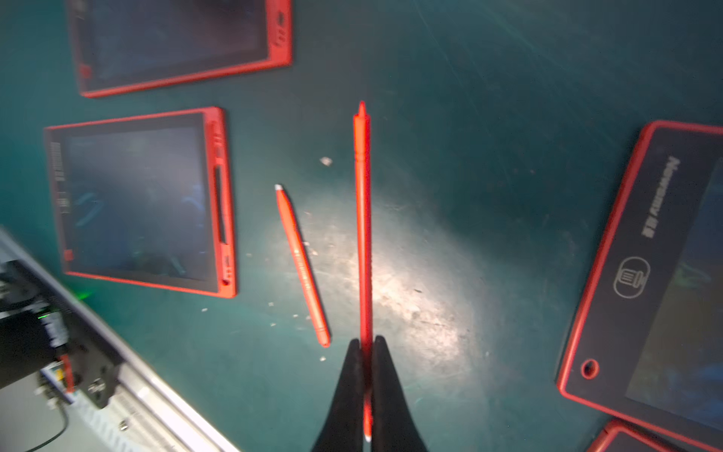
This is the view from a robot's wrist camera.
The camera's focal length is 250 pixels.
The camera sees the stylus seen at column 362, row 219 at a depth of 7.9 centimetres.
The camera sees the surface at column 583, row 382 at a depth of 14.4 centimetres.
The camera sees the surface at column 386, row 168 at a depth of 16.4 centimetres.
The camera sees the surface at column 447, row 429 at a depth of 17.2 centimetres.
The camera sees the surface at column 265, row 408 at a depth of 21.8 centimetres.
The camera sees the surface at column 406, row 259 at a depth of 16.6 centimetres.
